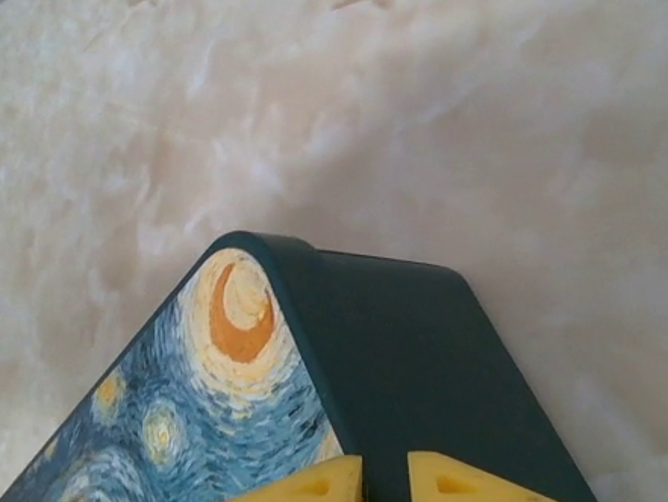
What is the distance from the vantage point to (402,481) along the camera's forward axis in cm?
9.2

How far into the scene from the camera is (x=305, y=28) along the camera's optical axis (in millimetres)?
235

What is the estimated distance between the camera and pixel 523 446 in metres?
0.128

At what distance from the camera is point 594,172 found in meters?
0.154

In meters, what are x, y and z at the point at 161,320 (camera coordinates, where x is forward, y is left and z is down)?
(0.132, 0.037, 0.015)

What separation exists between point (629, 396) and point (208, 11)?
24.1cm

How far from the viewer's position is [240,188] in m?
0.251

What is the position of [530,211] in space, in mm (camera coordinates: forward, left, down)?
(165, -56, -11)

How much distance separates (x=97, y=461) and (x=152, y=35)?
9.10 inches

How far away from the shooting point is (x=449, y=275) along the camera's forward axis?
0.552ft

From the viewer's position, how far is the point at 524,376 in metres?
0.160

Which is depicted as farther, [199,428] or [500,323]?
[500,323]

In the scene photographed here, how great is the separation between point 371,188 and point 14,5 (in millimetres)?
370

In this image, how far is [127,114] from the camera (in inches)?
12.55

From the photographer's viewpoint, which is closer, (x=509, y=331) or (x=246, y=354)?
(x=246, y=354)

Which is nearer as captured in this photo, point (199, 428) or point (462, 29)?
point (199, 428)

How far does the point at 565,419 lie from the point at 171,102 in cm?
22.8

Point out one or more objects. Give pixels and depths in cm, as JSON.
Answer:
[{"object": "box", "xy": [411, 348], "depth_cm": 12.2}]
